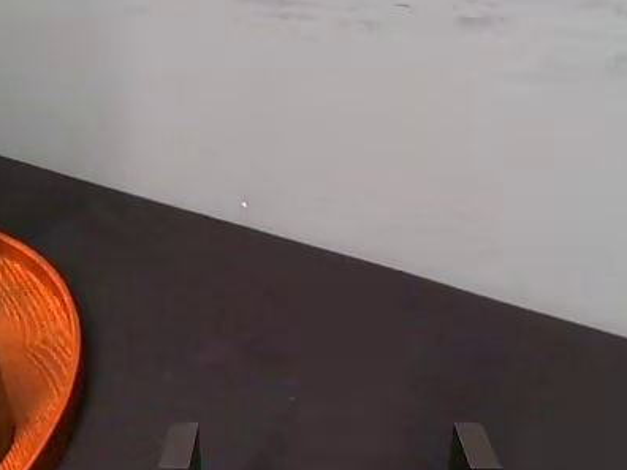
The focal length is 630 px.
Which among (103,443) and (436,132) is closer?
(103,443)

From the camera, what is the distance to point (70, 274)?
1.330ft

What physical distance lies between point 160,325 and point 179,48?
0.187 metres

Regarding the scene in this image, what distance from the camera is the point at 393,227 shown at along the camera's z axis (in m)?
0.404

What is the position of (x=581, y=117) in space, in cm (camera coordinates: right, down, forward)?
(13.7, -6.0, 32.2)

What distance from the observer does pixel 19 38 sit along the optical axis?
19.03 inches

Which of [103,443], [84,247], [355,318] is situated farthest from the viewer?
[84,247]

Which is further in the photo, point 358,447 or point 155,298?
point 155,298

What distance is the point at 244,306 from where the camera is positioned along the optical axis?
0.386m

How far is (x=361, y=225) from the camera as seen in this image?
416mm

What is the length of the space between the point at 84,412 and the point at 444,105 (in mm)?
250

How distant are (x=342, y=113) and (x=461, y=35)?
86 millimetres

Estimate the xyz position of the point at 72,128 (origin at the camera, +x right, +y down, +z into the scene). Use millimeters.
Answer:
(-196, -86, 504)

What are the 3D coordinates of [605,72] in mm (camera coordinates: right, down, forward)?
(143, -80, 308)

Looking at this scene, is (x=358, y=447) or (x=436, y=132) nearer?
(x=358, y=447)

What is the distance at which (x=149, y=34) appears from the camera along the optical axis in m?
0.426

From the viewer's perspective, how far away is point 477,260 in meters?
0.387

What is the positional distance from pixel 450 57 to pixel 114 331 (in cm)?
24.2

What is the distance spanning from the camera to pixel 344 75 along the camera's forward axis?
1.222 ft

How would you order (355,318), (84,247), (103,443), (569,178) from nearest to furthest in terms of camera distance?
1. (103,443)
2. (569,178)
3. (355,318)
4. (84,247)

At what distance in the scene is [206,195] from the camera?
0.471m

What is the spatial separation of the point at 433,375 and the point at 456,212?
0.102 metres

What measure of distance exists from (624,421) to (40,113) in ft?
1.552
